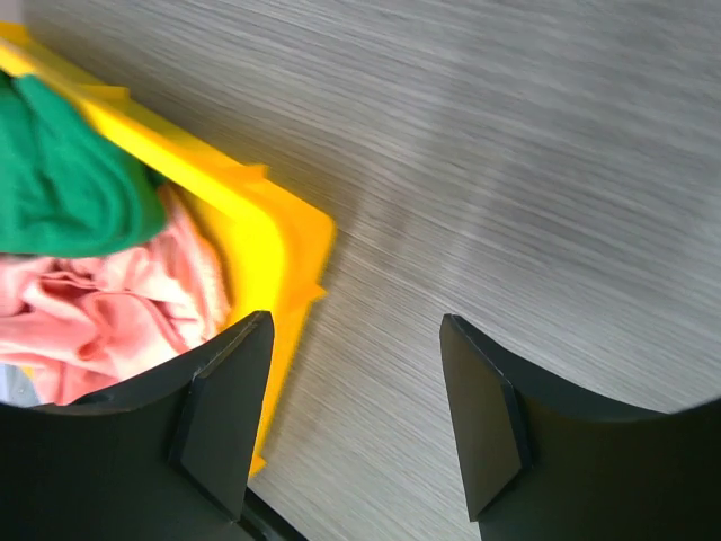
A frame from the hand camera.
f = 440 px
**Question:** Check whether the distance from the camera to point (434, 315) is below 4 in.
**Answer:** nope

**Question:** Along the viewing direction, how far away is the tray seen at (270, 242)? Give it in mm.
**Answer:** It's about 182 mm away.

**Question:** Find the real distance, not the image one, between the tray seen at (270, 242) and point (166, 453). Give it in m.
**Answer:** Around 0.117 m, point to point.

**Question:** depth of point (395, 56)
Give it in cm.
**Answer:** I'd estimate 19.6 cm.

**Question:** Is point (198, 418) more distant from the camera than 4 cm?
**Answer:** yep

